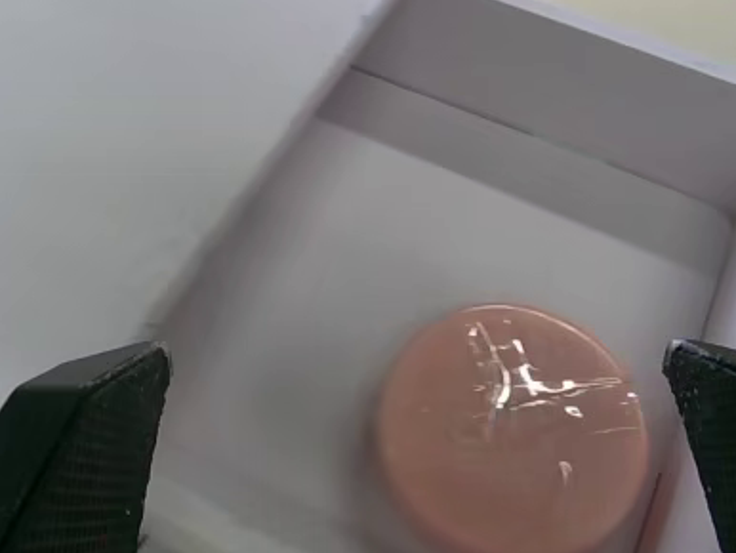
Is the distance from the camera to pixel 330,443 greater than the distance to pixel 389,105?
no

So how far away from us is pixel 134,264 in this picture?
roughly 5.0 in

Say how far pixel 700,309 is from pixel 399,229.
roughly 3.0 in

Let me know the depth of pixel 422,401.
roughly 5.5 in

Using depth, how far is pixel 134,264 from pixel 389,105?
roughly 4.1 in

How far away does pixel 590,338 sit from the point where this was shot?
roughly 5.8 in

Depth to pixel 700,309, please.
roughly 7.2 in

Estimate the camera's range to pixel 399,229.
roughly 7.4 in

